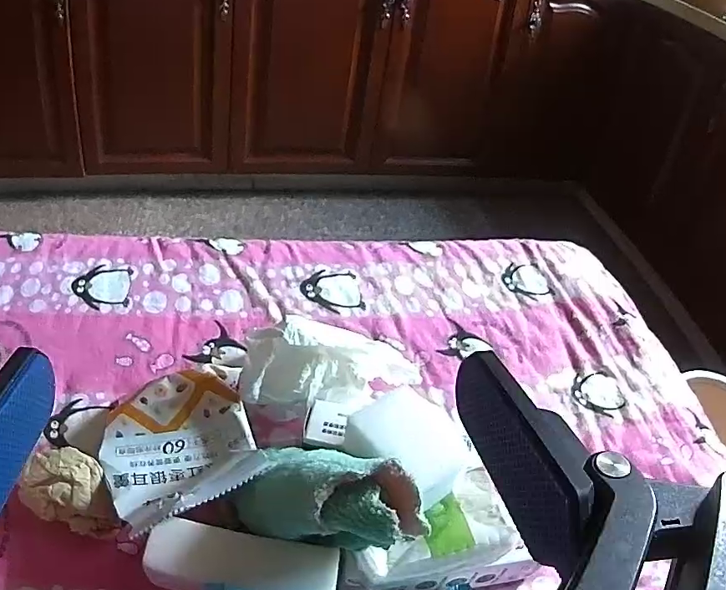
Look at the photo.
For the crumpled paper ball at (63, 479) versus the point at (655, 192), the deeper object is the point at (655, 192).
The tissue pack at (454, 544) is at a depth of 9.0 inches.
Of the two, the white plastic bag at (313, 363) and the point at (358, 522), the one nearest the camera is the point at (358, 522).
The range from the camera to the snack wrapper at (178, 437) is 10.5 inches.
